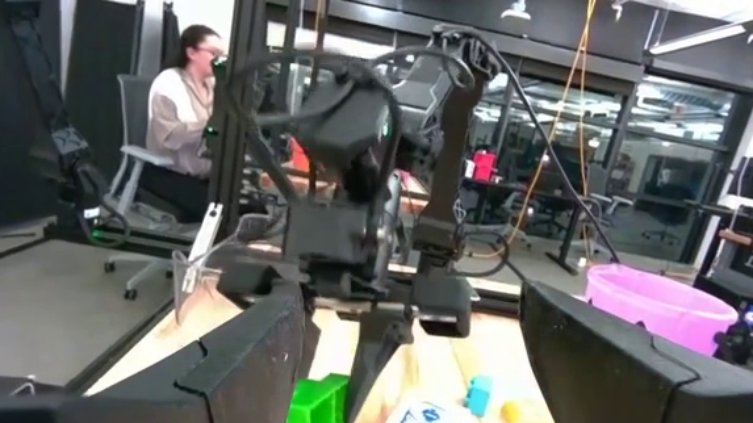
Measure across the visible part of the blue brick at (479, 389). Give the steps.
Physical span ≈ 4.1 cm
Endpoints: (473, 414), (483, 375)
Span in pixels = √((483 - 473)² + (414 - 375)²) = 40 px
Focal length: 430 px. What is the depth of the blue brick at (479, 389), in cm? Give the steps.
Distance = focal length · physical span / span in pixels = 430 · 4.1 / 40 = 44.1 cm
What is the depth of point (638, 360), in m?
0.066
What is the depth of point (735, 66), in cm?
455.9
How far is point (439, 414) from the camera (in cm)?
41.6
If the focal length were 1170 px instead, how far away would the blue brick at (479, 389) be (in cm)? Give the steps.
Distance = focal length · physical span / span in pixels = 1170 · 4.1 / 40 = 119.9 cm
